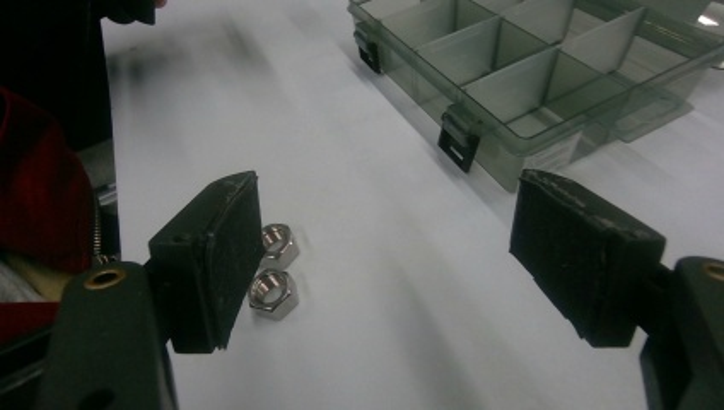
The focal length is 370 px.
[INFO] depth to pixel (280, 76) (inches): 12.0
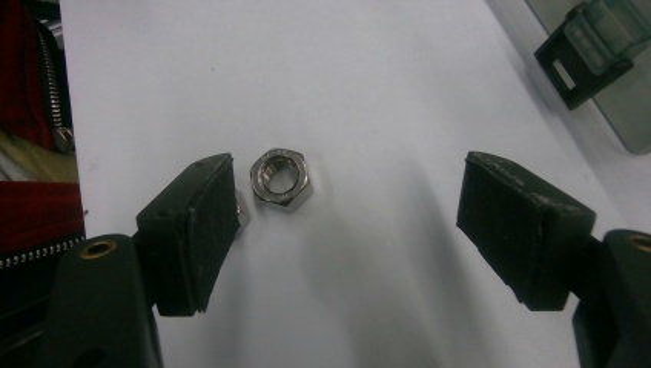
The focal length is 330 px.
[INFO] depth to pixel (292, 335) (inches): 4.5
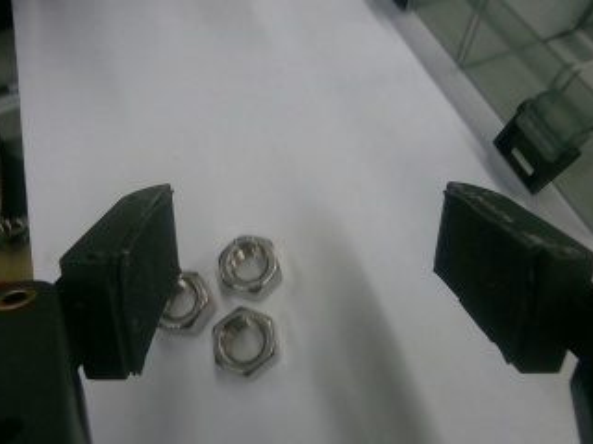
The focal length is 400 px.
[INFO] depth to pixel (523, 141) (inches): 6.1
